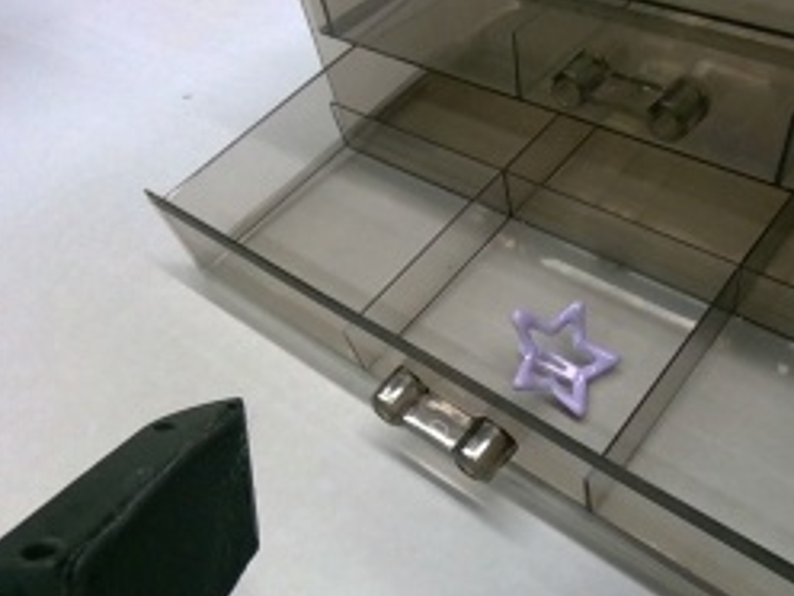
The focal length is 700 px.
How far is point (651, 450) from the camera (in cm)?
16.4
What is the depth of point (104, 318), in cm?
21.3
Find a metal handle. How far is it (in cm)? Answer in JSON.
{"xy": [465, 434], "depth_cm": 15.1}
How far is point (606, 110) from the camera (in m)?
0.159
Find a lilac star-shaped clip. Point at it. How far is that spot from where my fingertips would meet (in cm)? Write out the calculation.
Where the fingertips would meet: pixel (556, 418), depth: about 11.2 cm
Lilac star-shaped clip: pixel (545, 373), depth: about 18.0 cm
Forward = object depth - fingertip depth = 18.0 - 11.2 = 6.8 cm
Right of the fingertips: about 0.3 cm
Down from the fingertips: about -0.8 cm
Total distance = sqrt(forward^2 + right^2 + down^2) = sqrt(6.8^2 + 0.3^2 + (-0.8)^2) = 6.9 cm
